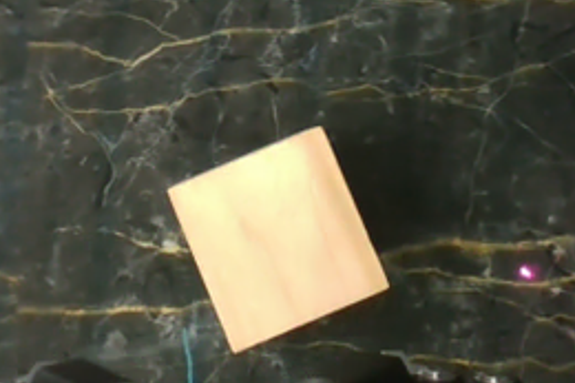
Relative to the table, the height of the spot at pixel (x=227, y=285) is 2.2in.
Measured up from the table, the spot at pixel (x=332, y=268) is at 2.2in.
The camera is 15.6in above the table.
